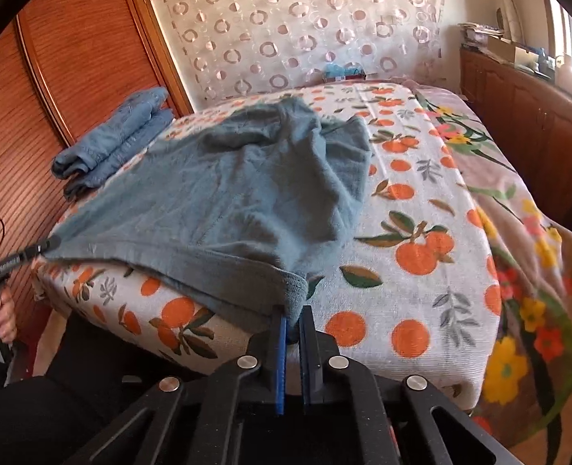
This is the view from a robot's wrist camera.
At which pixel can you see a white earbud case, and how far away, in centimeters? not found
Can you tell how much farther the camera is from the patterned cloth @ (293, 32) than from pixel (216, 385)? about 149.3 centimetres
Point to any pants, then give the depth in centimeters. (232, 200), 20.4 centimetres
